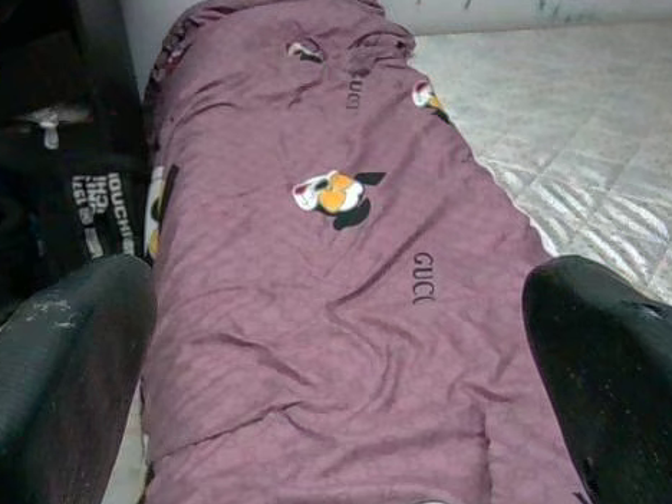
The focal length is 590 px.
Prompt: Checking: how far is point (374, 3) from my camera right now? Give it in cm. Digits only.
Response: 122.8

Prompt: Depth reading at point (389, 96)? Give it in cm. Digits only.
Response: 96.8

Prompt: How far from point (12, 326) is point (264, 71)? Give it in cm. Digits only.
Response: 99.7

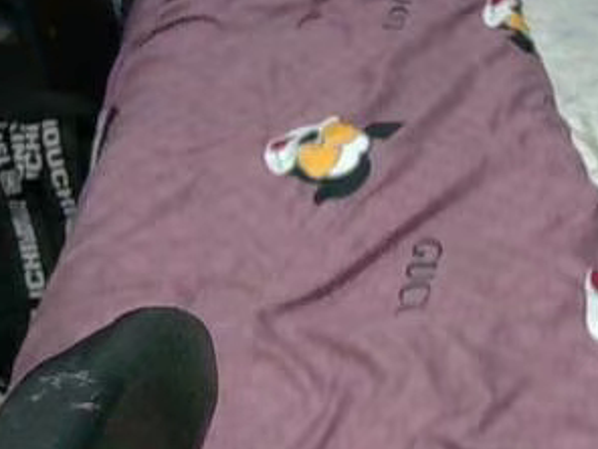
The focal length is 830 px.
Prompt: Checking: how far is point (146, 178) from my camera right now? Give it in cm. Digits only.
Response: 72.5

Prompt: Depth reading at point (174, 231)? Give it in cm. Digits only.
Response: 65.3

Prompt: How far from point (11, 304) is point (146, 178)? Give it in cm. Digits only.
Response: 43.3

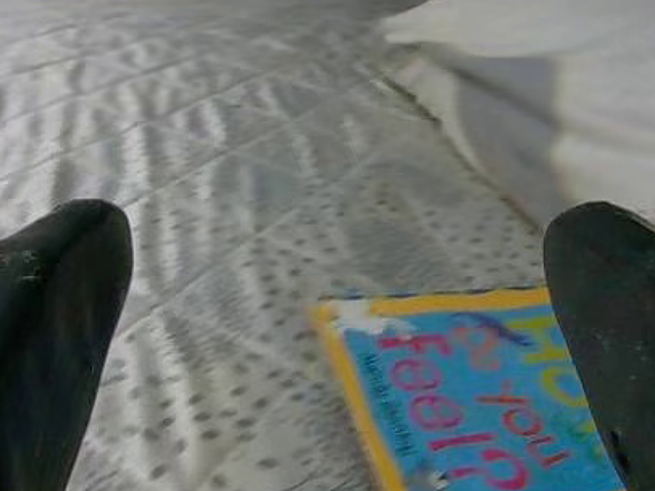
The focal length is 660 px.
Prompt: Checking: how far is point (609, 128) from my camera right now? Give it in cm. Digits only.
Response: 42.0

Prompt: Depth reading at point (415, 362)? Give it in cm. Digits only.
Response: 37.0

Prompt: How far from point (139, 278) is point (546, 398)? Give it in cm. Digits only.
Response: 24.7

